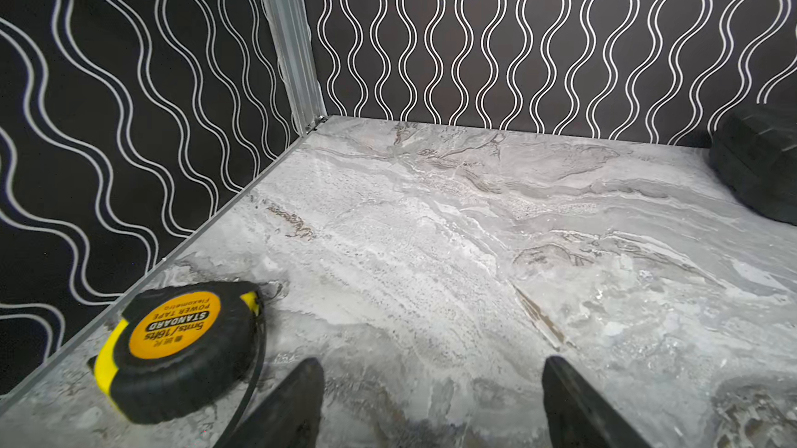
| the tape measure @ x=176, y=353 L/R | left |
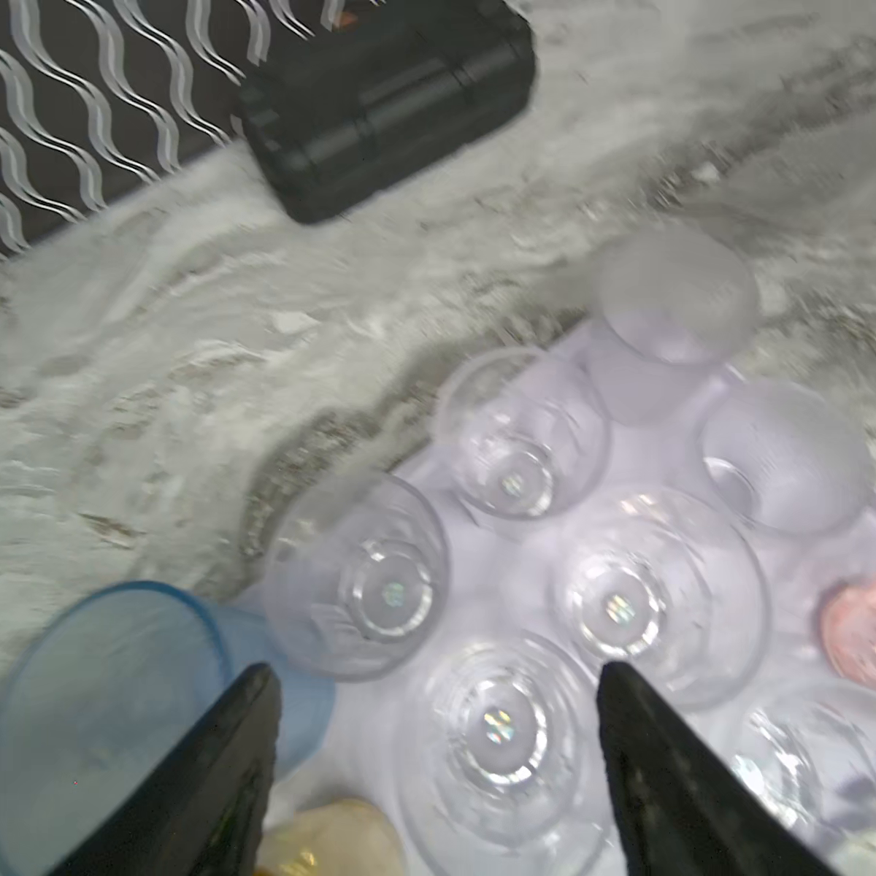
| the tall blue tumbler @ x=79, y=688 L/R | left |
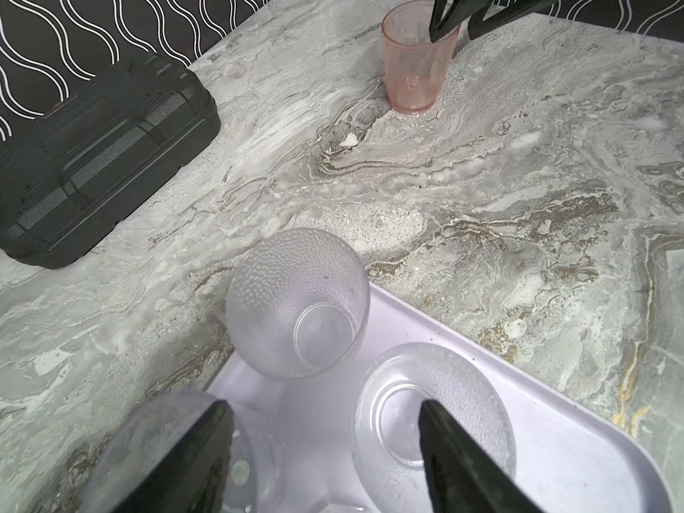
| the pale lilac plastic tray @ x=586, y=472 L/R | right |
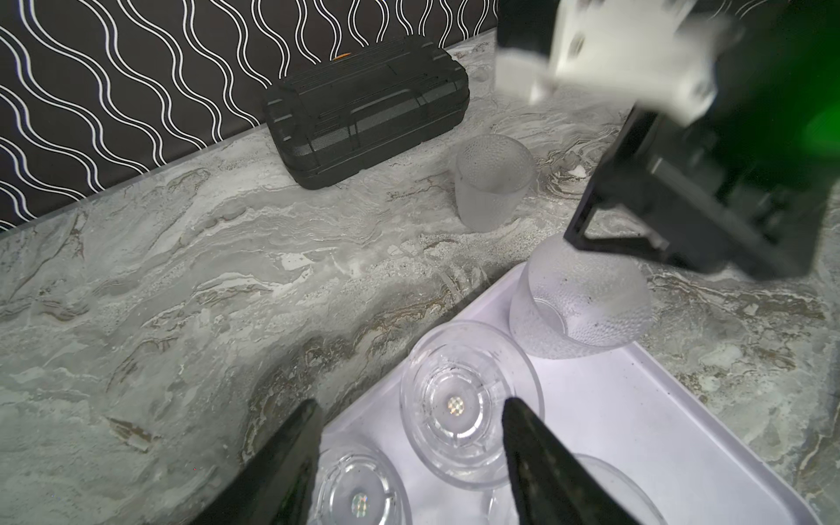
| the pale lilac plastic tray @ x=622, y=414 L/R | right |
